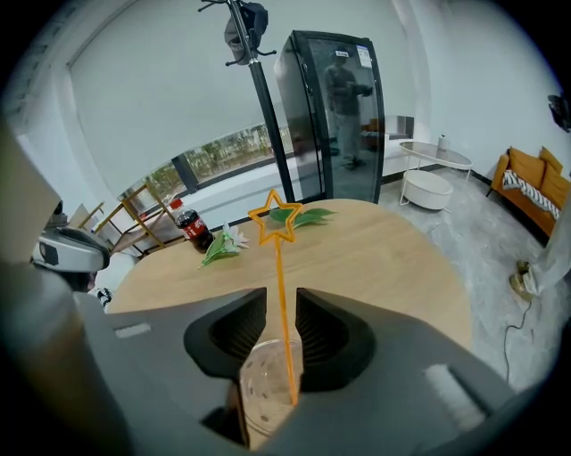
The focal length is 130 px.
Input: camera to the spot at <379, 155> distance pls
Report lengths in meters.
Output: 0.572 meters
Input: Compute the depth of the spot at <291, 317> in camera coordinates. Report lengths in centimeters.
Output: 18.1 centimeters
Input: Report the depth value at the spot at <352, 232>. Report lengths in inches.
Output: 10.8 inches
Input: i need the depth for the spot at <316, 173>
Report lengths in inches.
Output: 25.1 inches
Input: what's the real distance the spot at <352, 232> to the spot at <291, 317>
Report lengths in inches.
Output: 8.2 inches
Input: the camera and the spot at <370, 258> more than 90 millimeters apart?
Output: Yes
